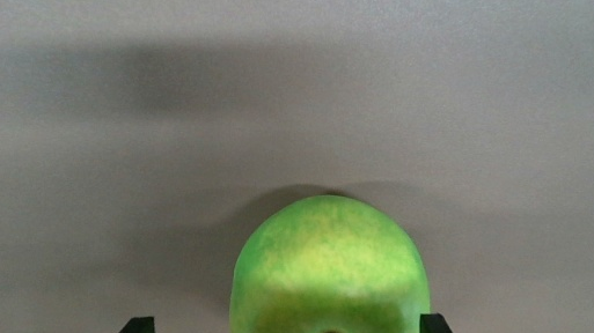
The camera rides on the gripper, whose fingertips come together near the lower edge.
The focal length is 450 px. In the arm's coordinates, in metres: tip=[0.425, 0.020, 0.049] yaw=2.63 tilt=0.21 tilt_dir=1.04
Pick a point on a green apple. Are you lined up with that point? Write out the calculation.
Green apple: at (327, 281)
Where the gripper would land: (287, 324)
Error right in the picture ~ 0.014 m
Error up in the picture ~ 0.024 m
Picture right, in the arm's axes = (cos(yaw), sin(yaw)) = (cos(2.63), sin(2.63)) = (-0.872, 0.490)
Picture up, in the arm's axes = (-sin(yaw), cos(yaw)) = (-0.490, -0.872)
Move = error right * picture right + error up * picture up = 0.014 * (-0.872, 0.490) + 0.024 * (-0.490, -0.872) = (-0.024, -0.014) m
Goal = tip + move = (0.425, 0.020) + (-0.024, -0.014) = (0.401, 0.006) m
Distance to move = sqrt((-0.024)**2 + (-0.014)**2) = 0.028 m
Lined up (within 0.02 m)? 0.028 >= 0.02, so no
